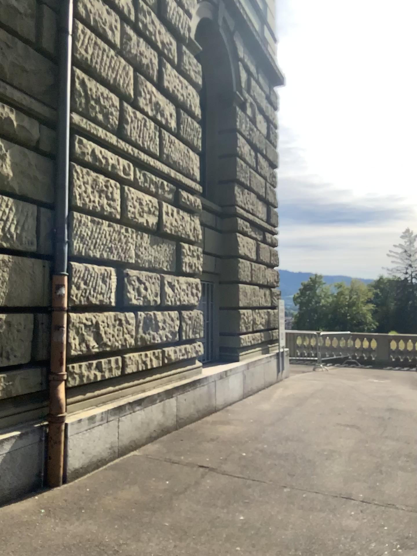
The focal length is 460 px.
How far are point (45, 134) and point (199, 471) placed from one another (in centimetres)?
365

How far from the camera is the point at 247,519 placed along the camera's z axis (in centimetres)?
360

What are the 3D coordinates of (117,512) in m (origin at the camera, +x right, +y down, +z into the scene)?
(-0.71, 1.90, 3.63)

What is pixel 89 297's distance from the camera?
4.82m

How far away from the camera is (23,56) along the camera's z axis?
4293mm

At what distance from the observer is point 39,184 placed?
4.36 m

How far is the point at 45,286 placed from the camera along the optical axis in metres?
4.32

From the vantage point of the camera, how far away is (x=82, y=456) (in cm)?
439

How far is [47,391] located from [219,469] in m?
1.84

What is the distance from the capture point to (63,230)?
14.8 feet

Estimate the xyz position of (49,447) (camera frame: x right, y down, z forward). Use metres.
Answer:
(-1.43, 1.59, 4.15)

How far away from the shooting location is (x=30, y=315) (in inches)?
164

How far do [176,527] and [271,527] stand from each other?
0.72 meters

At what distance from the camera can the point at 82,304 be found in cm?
472

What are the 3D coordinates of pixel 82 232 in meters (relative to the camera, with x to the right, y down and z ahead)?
(-1.31, -0.42, 4.82)
